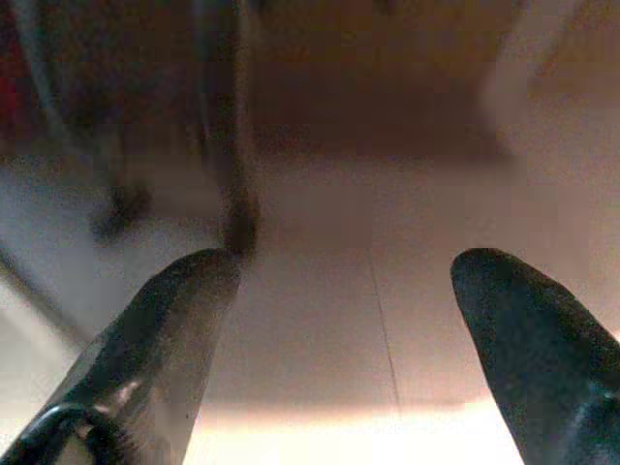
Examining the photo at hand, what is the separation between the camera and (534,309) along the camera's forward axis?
0.07m

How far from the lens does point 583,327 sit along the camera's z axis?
0.209 ft

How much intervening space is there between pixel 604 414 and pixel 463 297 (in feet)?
0.15

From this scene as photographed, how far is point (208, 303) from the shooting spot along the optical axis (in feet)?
0.27

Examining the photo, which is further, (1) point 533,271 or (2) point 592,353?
(1) point 533,271

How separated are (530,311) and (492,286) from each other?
0.044ft

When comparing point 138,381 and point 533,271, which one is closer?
point 138,381

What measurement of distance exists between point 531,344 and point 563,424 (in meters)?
0.01

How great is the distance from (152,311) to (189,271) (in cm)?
1.3

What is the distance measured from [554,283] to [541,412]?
0.086ft

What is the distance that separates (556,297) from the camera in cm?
7.1

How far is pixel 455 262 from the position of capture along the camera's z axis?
106 mm

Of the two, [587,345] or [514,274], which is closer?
[587,345]

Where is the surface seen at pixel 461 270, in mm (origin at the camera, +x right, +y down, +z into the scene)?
(39, 12, 100)

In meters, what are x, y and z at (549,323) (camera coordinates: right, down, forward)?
(0.041, 0.017, 0.066)

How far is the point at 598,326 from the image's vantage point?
0.216 ft

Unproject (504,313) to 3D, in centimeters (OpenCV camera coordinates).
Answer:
(3.9, 1.8, 7.8)

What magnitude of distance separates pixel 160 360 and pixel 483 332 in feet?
0.22

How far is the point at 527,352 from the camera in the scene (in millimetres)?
69

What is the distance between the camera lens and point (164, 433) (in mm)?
62

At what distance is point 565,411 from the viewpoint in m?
0.06
